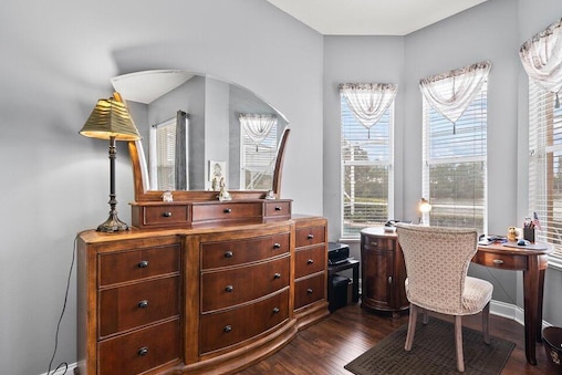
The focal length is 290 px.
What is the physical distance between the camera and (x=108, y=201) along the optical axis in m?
2.07

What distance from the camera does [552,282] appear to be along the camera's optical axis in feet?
7.58

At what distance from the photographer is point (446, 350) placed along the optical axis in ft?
7.19

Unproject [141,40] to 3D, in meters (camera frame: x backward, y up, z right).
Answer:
(-2.36, 1.11, -1.04)

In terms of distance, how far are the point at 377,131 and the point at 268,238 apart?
2.27 meters

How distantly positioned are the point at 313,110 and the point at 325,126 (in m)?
0.28

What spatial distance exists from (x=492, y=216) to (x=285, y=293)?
2.32 metres

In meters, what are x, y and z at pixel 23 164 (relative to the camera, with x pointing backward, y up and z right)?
(-1.94, 0.14, -1.54)

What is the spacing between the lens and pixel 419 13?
126 inches

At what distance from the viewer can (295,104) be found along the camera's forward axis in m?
3.49

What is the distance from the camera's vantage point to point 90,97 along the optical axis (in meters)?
2.15

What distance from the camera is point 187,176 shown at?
2.42 m

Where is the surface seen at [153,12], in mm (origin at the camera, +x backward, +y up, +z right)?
(-2420, 1348, -970)

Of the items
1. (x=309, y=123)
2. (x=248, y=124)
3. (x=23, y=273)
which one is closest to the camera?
(x=23, y=273)

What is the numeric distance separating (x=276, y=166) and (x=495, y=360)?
2.46 m

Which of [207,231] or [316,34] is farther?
[316,34]

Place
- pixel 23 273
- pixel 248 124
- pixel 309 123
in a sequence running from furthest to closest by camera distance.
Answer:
1. pixel 309 123
2. pixel 248 124
3. pixel 23 273

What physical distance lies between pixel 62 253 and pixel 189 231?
32.8 inches

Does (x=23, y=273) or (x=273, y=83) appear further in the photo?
(x=273, y=83)

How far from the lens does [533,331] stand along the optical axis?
195 centimetres

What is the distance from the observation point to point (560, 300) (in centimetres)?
221

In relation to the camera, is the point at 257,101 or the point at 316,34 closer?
the point at 257,101

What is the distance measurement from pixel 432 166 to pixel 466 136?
0.50 meters
